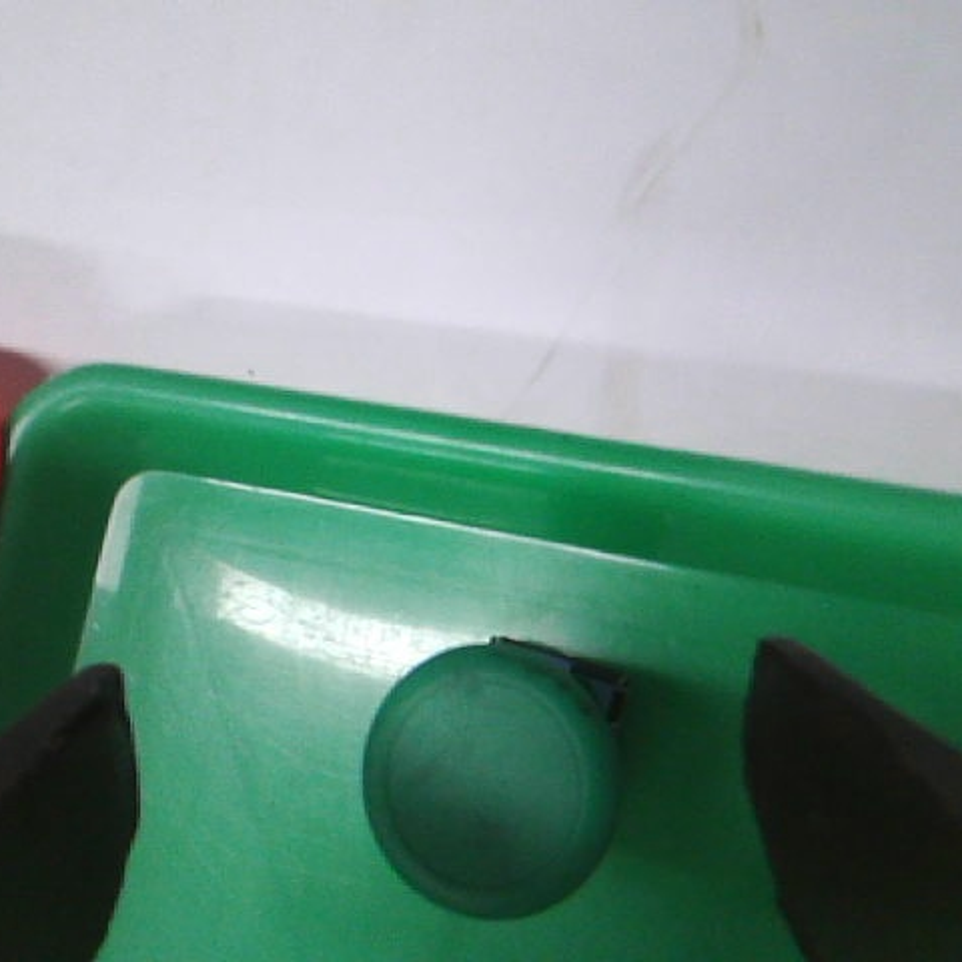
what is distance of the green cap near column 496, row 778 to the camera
145 millimetres.
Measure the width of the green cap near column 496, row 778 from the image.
38 millimetres.
